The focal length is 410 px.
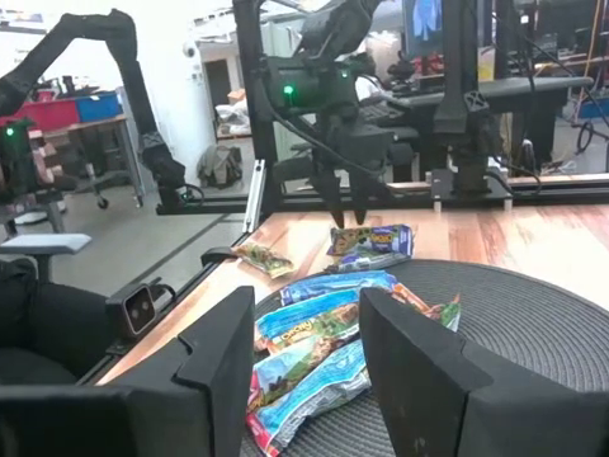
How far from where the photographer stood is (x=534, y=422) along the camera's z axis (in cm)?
4.8

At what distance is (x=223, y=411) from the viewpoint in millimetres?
68

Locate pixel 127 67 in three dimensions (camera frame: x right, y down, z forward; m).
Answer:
(-0.358, -0.324, 0.801)

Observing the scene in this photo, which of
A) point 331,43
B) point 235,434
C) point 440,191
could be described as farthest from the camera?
point 440,191

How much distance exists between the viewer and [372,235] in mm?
574

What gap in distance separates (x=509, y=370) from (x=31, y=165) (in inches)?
28.57

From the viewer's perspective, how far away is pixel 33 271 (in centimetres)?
84.7

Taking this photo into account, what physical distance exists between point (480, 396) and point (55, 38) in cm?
85.4

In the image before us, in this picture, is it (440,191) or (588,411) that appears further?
(440,191)

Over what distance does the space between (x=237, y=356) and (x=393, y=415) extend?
35mm

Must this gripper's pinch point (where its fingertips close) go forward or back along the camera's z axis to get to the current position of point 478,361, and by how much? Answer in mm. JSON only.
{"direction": "back", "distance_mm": 41}

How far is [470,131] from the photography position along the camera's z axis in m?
0.675

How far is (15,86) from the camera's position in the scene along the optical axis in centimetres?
65.5

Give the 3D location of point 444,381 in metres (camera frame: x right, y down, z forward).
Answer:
(0.022, 0.024, 0.066)

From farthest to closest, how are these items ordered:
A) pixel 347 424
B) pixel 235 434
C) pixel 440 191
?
pixel 440 191 > pixel 347 424 > pixel 235 434

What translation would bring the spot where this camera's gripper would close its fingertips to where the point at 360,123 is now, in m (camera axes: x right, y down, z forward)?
(0.066, -0.144, 0.393)

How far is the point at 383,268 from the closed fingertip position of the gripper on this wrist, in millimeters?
443

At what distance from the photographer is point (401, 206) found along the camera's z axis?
762 millimetres

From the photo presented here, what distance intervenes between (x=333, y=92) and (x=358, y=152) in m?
0.080

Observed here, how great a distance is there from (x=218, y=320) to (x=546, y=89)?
1356 millimetres

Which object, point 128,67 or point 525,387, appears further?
point 128,67

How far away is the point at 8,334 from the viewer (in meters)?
0.738

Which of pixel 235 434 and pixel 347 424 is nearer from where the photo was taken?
pixel 235 434

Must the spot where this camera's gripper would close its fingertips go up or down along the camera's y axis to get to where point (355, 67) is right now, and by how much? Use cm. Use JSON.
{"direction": "up", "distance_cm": 22.0}

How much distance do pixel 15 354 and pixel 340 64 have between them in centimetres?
75.9

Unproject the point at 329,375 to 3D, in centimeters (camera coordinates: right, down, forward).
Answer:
(1.9, 11.5, 32.6)

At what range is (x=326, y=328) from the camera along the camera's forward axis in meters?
0.383
